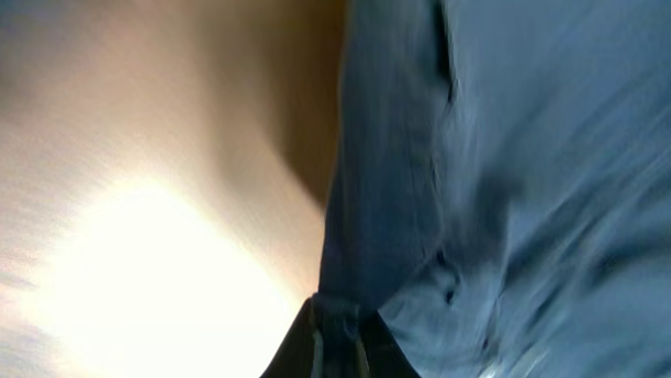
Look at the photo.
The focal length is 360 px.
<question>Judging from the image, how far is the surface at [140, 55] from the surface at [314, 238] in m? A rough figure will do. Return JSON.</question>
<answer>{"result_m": 0.14}</answer>
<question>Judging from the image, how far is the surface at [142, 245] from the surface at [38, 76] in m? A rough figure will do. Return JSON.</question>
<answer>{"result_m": 0.10}</answer>
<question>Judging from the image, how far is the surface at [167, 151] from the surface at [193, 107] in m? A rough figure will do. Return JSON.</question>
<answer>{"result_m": 0.03}</answer>
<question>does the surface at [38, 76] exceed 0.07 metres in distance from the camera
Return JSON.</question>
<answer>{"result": true}</answer>
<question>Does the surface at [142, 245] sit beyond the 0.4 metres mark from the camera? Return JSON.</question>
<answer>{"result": false}</answer>
